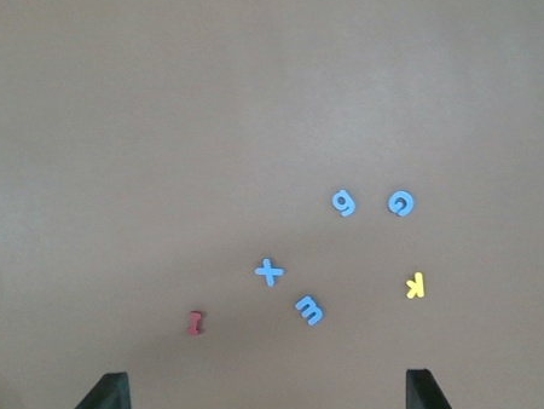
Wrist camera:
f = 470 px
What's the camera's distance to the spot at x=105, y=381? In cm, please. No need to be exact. 14
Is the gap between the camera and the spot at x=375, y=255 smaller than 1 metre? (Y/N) Y
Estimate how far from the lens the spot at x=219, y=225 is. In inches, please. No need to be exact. 25
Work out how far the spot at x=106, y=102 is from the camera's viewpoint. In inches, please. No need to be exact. 25
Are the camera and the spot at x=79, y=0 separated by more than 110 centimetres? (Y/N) N
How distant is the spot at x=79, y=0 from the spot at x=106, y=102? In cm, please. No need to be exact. 14
